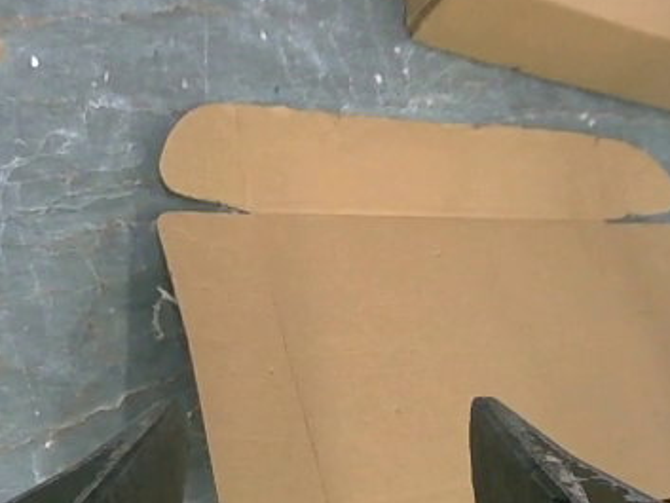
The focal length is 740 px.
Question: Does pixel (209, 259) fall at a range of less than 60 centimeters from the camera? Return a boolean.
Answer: true

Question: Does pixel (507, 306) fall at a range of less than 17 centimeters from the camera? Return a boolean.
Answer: false

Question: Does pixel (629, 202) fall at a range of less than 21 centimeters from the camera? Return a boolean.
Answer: false

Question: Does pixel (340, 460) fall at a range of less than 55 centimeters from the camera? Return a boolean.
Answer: true

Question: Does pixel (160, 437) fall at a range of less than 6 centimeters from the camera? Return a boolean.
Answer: false

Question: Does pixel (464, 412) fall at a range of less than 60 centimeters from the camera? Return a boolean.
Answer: true

